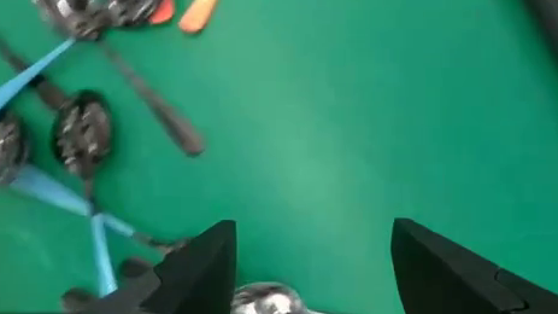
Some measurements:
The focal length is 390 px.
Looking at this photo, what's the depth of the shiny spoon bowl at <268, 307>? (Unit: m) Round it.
0.24
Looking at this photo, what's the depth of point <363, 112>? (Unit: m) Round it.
0.28
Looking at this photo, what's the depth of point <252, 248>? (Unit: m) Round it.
0.26
